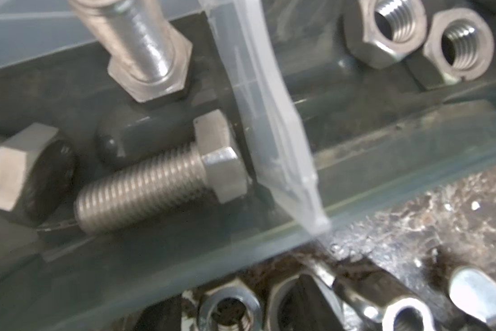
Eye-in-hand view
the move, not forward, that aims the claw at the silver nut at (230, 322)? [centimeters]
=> 0.1 cm left, 1.4 cm down
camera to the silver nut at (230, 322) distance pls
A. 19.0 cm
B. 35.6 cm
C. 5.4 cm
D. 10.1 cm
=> D. 10.1 cm
